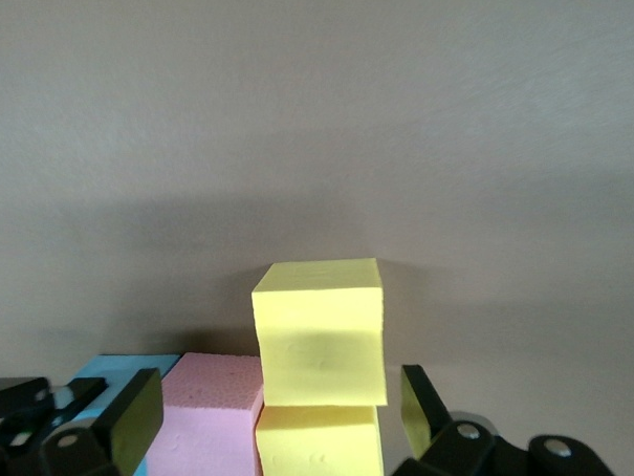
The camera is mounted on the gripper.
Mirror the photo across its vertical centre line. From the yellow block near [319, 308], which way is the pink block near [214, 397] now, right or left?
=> Right.
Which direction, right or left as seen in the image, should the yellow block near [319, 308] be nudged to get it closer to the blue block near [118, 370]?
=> Left.
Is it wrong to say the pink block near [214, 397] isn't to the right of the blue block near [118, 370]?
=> Yes.
